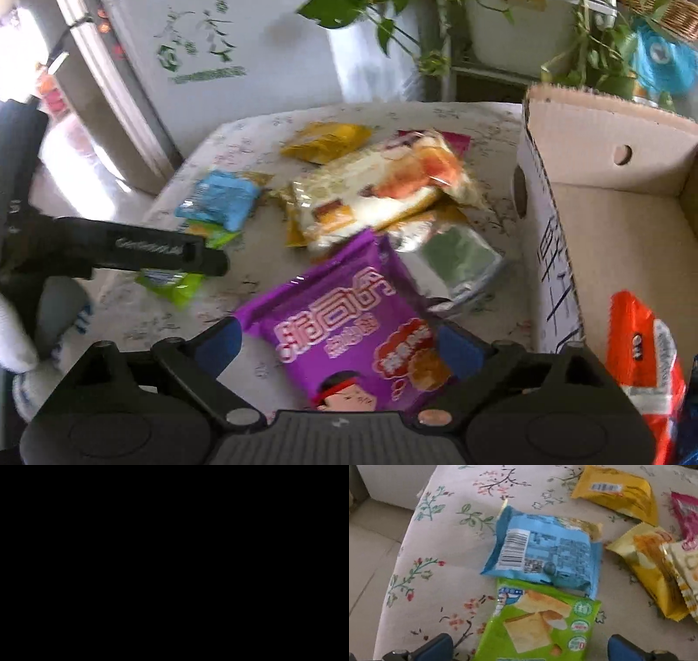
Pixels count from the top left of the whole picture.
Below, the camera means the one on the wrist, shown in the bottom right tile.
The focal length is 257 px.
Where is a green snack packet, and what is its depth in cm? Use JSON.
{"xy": [534, 641], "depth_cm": 14.1}
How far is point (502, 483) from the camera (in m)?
0.237
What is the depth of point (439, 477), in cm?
23.6
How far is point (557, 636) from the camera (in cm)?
14.4
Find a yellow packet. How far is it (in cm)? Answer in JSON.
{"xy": [616, 493], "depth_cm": 21.3}
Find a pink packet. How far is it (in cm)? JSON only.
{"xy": [695, 514], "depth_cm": 22.3}
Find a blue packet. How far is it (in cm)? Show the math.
Pixel: (544, 552)
Opposite edges: (496, 540), (599, 563)
Size in the image = sqrt((599 - 496)**2 + (563 - 540)**2) = 106 px
Real size ~ 7.3 cm
Depth = focal length * real size / size in the image = 257 * 7.3 / 106 = 17.7 cm
